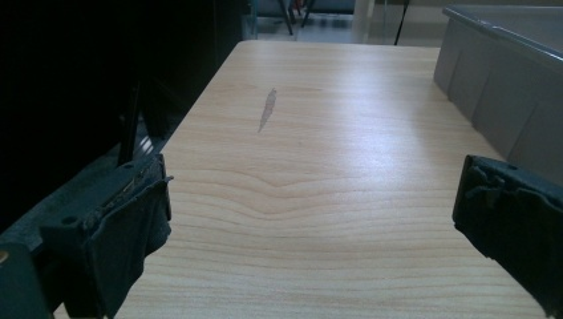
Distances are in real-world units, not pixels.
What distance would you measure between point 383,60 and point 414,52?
8.5 cm

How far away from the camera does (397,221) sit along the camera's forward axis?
0.17m

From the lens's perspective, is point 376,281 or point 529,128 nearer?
point 376,281

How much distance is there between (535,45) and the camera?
179 mm

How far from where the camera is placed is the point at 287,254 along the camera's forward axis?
0.14m

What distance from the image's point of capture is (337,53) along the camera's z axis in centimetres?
43.3

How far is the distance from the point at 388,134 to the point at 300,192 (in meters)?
0.11

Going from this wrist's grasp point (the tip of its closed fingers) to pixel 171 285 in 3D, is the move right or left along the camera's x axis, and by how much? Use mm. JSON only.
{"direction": "left", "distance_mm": 59}

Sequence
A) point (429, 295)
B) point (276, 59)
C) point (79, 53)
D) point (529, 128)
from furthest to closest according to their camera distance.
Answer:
point (79, 53)
point (276, 59)
point (529, 128)
point (429, 295)

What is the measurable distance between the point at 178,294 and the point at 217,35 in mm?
1236

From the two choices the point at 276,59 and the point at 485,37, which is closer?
the point at 485,37

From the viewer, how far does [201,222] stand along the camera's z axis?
15.9 cm

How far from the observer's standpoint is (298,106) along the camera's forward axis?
0.28 metres

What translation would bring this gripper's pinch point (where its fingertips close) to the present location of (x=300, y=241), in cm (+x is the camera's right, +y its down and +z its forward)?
(0.0, 3.6, 3.8)

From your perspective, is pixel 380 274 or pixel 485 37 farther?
pixel 485 37

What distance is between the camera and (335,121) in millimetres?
257

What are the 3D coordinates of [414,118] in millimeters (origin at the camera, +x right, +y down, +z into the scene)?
(126, -38, 269)

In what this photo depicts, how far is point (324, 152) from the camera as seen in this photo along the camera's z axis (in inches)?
8.58

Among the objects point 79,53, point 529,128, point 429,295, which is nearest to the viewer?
point 429,295

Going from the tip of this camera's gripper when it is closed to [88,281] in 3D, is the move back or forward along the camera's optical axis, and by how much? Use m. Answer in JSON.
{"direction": "back", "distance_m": 0.056}

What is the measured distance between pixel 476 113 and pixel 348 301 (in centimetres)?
21.7

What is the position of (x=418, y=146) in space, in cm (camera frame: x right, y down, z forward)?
(11.1, -1.0, 22.9)

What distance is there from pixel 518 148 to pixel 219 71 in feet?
0.98

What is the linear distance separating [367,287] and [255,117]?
0.558ft

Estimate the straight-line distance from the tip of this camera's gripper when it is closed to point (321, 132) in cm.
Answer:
13.5

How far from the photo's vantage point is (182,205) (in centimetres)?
16.9

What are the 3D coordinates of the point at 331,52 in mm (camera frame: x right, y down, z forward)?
(79, -163, 440)
